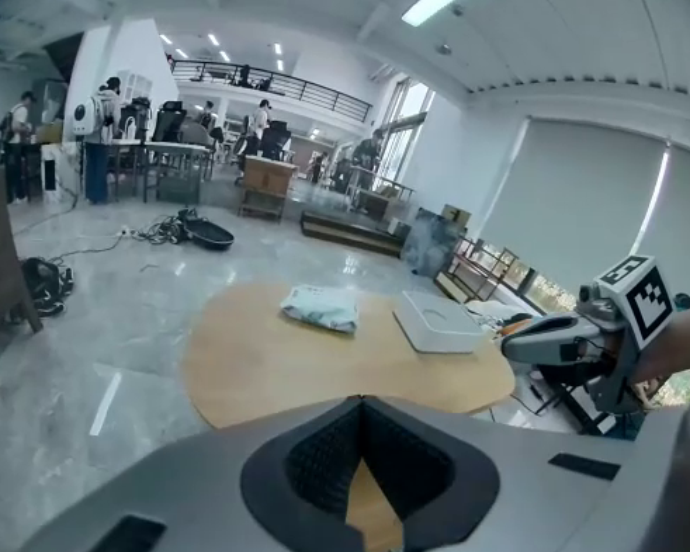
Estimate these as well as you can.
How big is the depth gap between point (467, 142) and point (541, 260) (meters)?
1.00
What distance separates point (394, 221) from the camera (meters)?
3.50
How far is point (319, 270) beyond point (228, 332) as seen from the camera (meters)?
1.55
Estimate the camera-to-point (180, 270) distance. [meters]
1.31
